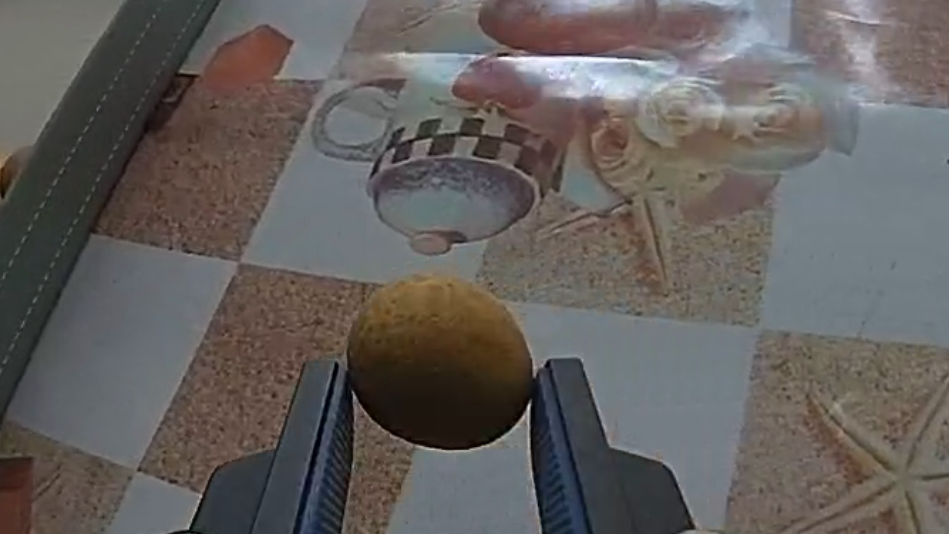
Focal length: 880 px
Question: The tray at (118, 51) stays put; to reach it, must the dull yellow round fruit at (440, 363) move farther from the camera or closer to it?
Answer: Farther.

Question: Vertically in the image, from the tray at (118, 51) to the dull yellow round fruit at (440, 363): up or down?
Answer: Down.

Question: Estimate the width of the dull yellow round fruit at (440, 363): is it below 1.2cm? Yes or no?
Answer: No.

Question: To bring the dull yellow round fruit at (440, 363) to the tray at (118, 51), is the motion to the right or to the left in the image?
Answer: Left.

